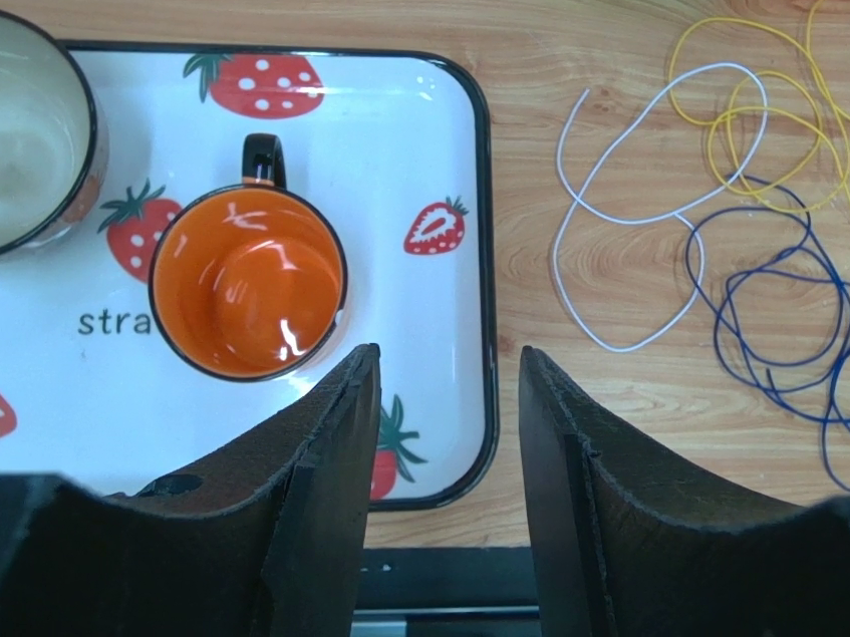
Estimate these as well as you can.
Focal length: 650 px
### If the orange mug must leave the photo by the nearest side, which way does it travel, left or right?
left

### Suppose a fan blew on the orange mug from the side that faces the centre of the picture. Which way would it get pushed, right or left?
left

